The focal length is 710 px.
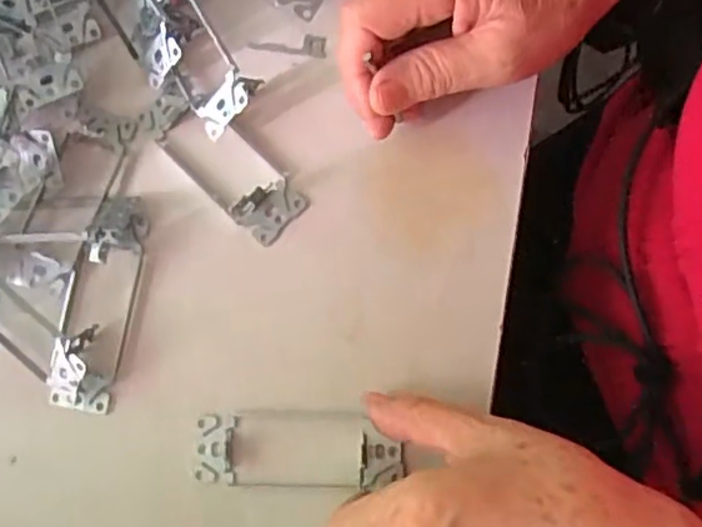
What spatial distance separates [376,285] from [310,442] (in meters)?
0.086

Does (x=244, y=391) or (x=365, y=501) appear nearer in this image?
(x=365, y=501)

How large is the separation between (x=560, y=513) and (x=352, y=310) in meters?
0.147

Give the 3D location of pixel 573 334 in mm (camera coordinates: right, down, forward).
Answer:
(127, 40, 408)

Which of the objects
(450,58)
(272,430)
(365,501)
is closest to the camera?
(365,501)

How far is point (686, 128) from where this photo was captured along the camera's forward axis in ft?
1.186

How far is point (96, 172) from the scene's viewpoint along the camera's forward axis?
395 millimetres

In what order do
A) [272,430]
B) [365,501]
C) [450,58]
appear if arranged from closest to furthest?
[365,501] < [450,58] < [272,430]

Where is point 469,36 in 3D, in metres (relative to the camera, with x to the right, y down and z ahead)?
(0.054, -0.104, 0.329)

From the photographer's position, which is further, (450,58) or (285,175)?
(285,175)

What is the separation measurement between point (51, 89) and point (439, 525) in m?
0.289

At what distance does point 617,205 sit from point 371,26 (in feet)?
0.612

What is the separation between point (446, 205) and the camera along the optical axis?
373 millimetres

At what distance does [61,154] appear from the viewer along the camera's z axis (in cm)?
39.7

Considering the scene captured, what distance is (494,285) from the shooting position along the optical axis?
36.3cm

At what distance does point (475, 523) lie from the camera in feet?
0.874

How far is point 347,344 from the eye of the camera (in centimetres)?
36.8

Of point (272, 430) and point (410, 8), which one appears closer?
point (410, 8)

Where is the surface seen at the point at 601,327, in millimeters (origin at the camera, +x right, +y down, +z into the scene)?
(141, 36, 402)

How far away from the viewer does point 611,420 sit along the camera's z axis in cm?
39.9

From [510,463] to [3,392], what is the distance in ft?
0.881

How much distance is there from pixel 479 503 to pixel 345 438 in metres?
0.101

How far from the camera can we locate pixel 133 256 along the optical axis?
1.264 feet
